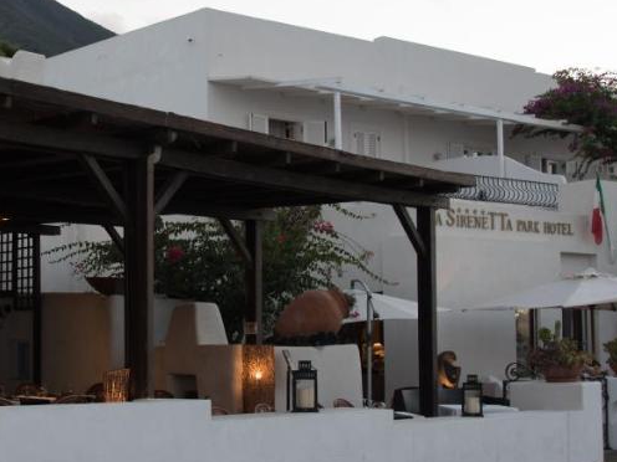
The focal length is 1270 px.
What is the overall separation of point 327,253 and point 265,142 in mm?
8432

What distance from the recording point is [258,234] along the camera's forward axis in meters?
17.2

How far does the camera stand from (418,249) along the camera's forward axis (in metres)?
15.1

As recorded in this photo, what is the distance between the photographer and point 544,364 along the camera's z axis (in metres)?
17.2

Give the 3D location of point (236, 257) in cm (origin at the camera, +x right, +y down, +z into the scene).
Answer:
(-110, 41, 1952)

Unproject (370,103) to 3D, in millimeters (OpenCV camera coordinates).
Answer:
(1193, -2523, 25373)

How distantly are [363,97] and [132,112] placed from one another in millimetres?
14584

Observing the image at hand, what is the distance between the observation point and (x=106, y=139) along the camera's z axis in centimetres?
1064

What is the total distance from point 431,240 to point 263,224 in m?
4.21

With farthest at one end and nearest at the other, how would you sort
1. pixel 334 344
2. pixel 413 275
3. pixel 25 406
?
1. pixel 413 275
2. pixel 334 344
3. pixel 25 406

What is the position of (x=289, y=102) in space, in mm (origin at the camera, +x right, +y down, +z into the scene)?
(-378, -2481, 24560)

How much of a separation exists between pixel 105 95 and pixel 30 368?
817cm

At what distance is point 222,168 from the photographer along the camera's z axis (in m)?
12.1

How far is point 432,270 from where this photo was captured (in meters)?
15.1

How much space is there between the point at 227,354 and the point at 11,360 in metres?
4.71

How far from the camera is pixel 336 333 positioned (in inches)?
652

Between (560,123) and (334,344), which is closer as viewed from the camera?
(334,344)

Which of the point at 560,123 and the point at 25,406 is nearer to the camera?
the point at 25,406

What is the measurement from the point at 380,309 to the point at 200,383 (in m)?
3.87

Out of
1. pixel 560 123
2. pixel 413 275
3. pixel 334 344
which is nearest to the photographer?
pixel 334 344

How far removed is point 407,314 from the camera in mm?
18336

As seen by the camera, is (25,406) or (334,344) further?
(334,344)

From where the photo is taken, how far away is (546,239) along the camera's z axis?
2415 cm
